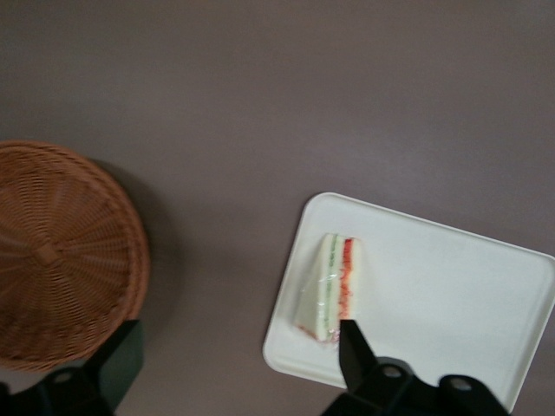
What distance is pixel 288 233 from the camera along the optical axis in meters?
0.47

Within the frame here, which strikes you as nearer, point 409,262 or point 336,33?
point 336,33

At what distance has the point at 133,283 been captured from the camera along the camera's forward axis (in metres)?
0.42

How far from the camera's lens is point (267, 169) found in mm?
456

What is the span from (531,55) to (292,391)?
1.847ft

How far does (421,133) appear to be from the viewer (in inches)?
17.71

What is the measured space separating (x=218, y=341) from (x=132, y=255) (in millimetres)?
176

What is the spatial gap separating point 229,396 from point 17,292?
32.9cm

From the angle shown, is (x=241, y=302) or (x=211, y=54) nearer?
(x=211, y=54)

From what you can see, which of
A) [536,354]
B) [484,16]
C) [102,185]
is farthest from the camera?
[536,354]

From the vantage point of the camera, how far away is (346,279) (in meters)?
0.47

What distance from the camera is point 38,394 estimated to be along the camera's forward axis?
9.5cm

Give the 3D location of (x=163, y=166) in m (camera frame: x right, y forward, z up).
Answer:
(-0.158, 0.455, 0.062)

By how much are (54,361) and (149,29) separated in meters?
0.45

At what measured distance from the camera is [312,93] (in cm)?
44.5

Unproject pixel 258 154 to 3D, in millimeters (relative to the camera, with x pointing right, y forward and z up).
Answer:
(-28, 454, 78)

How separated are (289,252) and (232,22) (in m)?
0.31

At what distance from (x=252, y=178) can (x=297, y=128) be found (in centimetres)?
8.9

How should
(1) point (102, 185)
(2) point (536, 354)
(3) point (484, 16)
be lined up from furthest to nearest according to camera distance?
(2) point (536, 354) → (3) point (484, 16) → (1) point (102, 185)

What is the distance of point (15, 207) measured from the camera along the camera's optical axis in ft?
1.46

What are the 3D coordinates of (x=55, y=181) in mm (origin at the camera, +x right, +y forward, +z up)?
(-298, 442, 41)

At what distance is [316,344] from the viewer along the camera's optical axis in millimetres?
480
